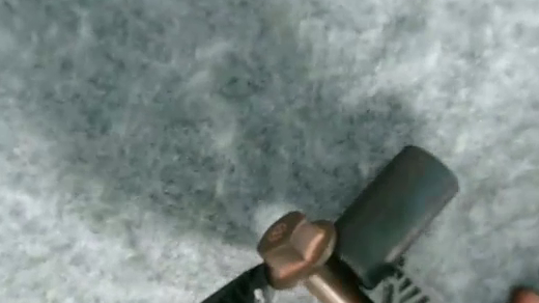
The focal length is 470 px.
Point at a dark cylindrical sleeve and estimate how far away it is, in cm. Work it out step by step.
Position in the image: (397, 210)
Edges: (348, 263), (437, 159)
Apparent size = √((437 − 348)² + (263 − 159)²) = 137 px
Actual size ≈ 3.4 cm
Distance from the camera = focal length × actual size / apparent size = 470 × 3.4 / 137 = 11.7 cm
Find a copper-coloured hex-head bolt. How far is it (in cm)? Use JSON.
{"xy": [296, 249], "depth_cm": 10.1}
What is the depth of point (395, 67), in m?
0.120
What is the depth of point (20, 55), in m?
0.104
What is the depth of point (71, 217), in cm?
11.5
